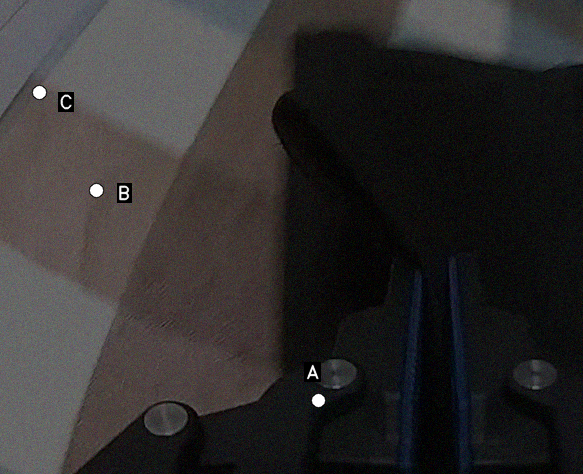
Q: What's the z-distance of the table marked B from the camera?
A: 18.2 cm.
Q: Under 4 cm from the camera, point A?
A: No.
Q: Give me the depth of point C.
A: 18.9 cm.
